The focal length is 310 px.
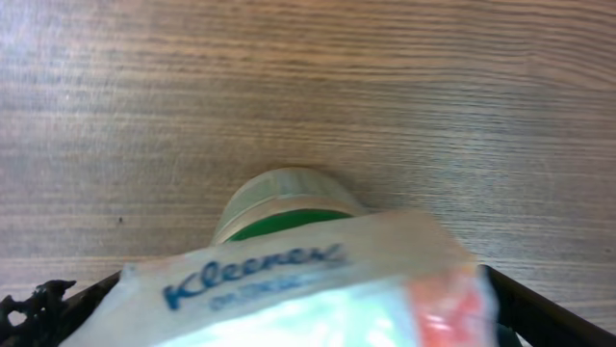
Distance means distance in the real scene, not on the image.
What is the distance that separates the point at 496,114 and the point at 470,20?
0.045 meters

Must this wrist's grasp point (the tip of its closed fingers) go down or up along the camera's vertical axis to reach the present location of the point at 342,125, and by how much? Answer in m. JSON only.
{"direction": "up", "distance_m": 0.056}

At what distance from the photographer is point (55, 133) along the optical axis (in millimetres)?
129

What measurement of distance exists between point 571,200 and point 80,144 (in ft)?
0.788

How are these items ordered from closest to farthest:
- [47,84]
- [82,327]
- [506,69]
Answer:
[82,327], [47,84], [506,69]

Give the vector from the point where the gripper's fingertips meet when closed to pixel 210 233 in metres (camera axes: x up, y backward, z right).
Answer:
(0.006, -0.051, -0.045)

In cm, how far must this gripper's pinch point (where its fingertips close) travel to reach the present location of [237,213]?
4.0

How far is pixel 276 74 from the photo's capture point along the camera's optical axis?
134mm

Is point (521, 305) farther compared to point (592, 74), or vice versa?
point (592, 74)

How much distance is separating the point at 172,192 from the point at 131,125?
0.108 ft

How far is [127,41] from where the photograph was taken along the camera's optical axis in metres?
0.125

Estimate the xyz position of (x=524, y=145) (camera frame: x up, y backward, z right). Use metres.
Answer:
(0.014, -0.154, 0.107)

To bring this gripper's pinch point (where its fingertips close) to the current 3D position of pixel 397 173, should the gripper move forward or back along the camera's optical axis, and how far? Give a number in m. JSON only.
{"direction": "forward", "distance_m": 0.055}

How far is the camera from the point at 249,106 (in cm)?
13.5

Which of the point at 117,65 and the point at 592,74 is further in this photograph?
the point at 592,74

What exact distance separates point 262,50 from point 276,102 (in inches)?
0.87

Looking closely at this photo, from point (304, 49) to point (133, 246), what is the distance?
0.386 ft

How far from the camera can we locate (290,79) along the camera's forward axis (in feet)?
0.443

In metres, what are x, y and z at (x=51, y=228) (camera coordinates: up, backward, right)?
(-0.024, -0.137, -0.114)

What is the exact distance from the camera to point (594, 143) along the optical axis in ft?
0.520

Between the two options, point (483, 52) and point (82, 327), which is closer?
point (82, 327)

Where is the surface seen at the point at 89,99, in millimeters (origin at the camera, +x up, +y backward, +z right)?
(31, -127, -91)

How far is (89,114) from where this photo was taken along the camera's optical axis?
0.129 metres

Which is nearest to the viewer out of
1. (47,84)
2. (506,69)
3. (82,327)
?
(82,327)

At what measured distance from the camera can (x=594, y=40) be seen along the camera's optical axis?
147mm

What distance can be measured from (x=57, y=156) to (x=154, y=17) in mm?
71

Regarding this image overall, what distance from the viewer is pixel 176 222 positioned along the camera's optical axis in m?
0.143
